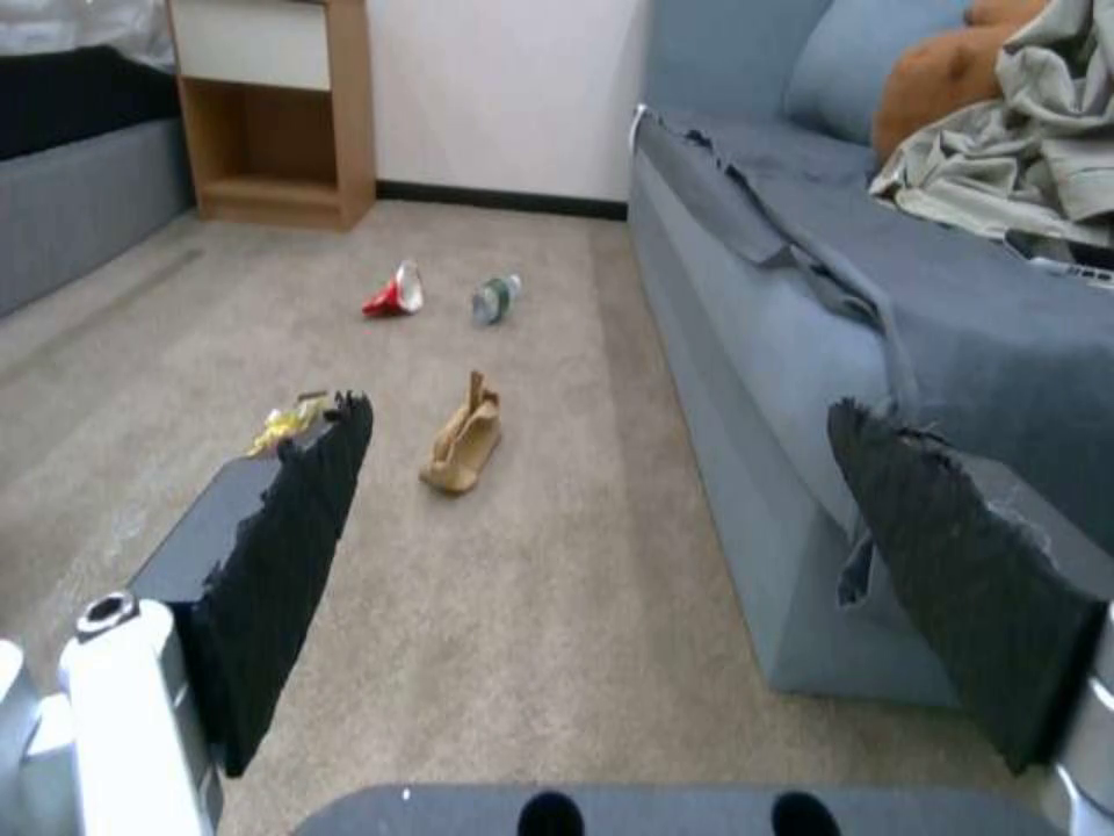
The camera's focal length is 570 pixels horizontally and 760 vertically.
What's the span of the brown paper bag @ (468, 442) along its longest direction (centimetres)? Around 15.0 centimetres, longest side.
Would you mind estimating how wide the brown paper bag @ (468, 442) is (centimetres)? 7.5 centimetres
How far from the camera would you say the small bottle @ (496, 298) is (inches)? About 45.0 inches.
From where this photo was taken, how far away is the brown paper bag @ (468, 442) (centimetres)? Estimated at 78.1 centimetres.
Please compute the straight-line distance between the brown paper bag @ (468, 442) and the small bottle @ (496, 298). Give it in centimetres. Straight line: 41.8 centimetres.
